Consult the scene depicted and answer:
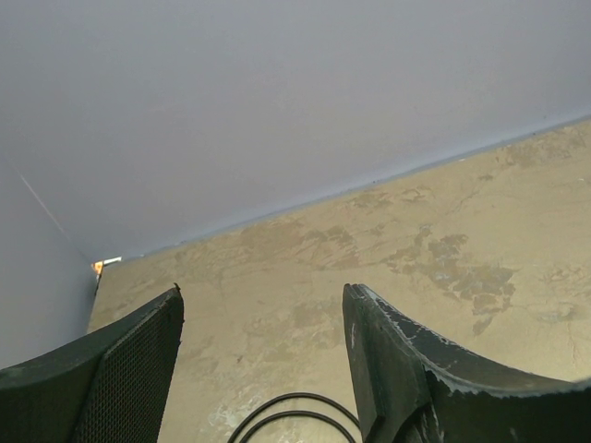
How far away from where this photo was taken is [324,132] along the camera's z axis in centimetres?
69.5

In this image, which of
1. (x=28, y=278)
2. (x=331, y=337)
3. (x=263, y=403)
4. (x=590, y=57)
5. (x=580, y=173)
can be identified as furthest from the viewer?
(x=590, y=57)

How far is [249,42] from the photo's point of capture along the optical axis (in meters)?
0.590

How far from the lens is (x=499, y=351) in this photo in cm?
44.8

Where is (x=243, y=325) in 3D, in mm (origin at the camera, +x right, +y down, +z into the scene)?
(-74, 147, 558)

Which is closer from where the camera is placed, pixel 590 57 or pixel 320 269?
pixel 320 269

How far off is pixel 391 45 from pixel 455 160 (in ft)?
0.806

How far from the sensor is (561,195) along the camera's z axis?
0.608m

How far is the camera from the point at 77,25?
0.535 metres

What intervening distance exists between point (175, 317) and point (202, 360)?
0.443 metres

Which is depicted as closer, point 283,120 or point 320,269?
point 320,269

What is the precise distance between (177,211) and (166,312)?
0.643 metres

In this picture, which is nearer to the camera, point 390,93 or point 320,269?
point 320,269

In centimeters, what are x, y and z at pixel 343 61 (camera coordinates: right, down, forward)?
(7.5, -25.4, 63.1)

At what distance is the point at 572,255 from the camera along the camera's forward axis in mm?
522

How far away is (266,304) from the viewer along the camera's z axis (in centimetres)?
57.7

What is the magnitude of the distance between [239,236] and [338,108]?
0.922ft

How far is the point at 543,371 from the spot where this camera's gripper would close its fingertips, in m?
0.408

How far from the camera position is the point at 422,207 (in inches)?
26.03

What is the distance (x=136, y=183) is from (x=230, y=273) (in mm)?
231

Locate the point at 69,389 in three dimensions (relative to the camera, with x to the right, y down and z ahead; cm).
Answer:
(-3.5, 2.6, 6.1)

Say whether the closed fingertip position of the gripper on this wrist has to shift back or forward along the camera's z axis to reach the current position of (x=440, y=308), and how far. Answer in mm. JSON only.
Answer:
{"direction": "forward", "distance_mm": 359}

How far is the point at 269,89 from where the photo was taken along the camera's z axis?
2.081 ft

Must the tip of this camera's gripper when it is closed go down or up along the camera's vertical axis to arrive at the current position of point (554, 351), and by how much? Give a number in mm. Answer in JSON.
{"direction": "down", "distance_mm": 117}

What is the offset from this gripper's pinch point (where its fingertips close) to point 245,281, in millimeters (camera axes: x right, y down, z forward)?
(-70, 68, 476)

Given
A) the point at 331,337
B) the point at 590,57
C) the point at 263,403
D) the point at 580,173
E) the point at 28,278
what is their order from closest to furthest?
the point at 263,403
the point at 331,337
the point at 28,278
the point at 580,173
the point at 590,57

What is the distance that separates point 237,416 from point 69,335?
13.23 inches
